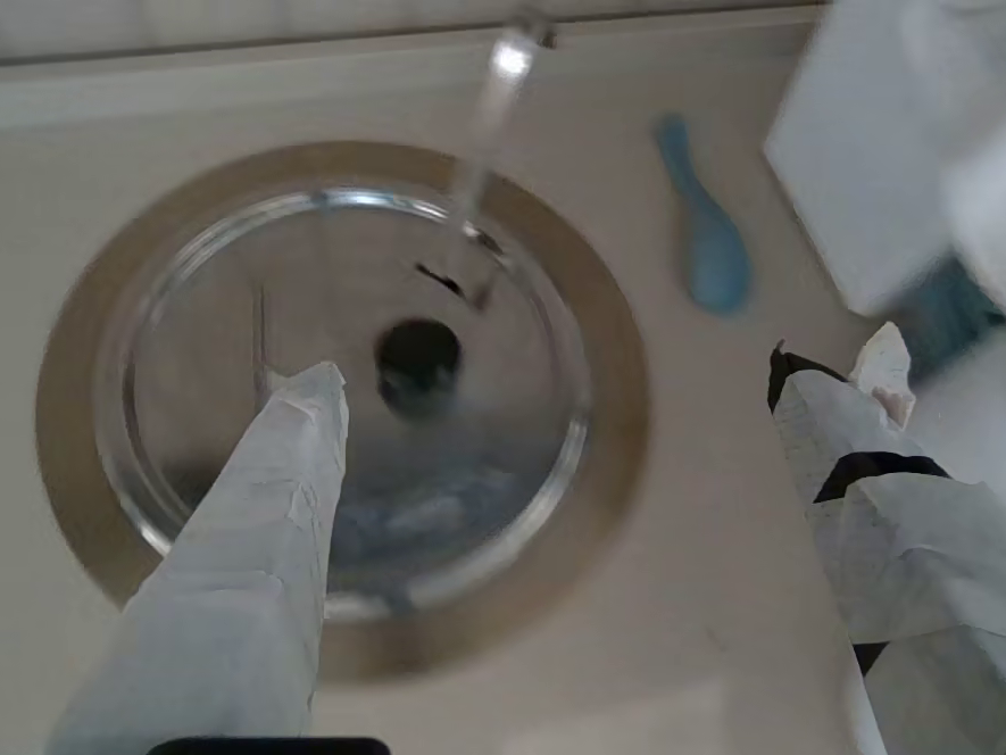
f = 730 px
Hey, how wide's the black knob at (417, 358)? 4.3 centimetres
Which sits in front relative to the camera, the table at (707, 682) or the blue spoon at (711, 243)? The table
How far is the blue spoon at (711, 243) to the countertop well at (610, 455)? 14.8 centimetres
